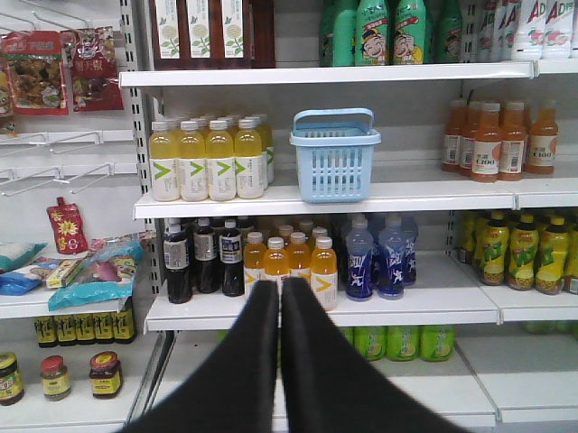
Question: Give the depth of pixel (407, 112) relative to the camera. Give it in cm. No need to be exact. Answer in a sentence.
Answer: Its depth is about 132 centimetres.

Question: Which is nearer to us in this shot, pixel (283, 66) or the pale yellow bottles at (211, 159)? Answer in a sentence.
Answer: The pale yellow bottles at (211, 159) are the nearer one.

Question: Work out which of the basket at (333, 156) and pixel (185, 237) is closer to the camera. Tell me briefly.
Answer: Going with the basket at (333, 156).

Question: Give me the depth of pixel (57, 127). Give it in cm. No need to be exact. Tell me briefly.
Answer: 129 centimetres, roughly.

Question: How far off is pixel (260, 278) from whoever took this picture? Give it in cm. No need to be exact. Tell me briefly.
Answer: Roughly 112 centimetres from the viewpoint.

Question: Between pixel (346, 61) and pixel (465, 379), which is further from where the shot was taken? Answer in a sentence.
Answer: Pixel (465, 379) is deeper.

